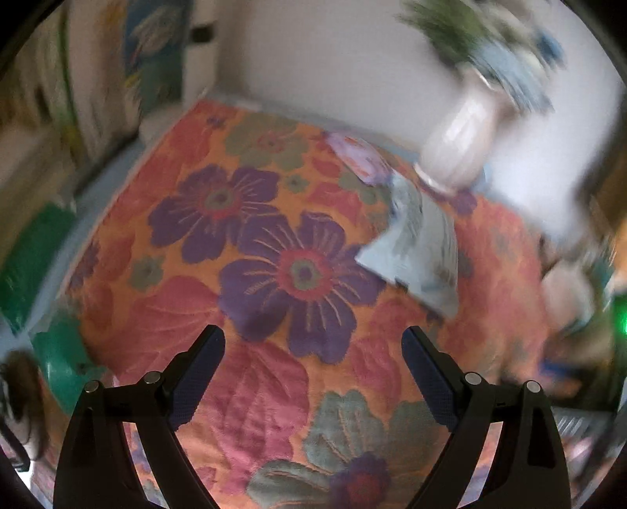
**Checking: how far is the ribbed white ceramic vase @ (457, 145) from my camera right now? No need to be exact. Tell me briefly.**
The estimated depth of the ribbed white ceramic vase @ (457, 145) from the camera is 8 inches.

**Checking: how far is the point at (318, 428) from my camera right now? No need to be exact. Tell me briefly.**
The estimated depth of the point at (318, 428) from the camera is 4 inches.

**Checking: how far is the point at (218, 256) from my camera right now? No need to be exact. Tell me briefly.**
The estimated depth of the point at (218, 256) from the camera is 6 inches.

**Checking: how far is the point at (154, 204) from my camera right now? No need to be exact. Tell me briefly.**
The estimated depth of the point at (154, 204) from the camera is 6 inches.

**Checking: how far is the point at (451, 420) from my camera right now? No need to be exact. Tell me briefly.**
The estimated depth of the point at (451, 420) from the camera is 2 inches.

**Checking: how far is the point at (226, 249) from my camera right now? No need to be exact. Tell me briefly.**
The estimated depth of the point at (226, 249) from the camera is 6 inches.

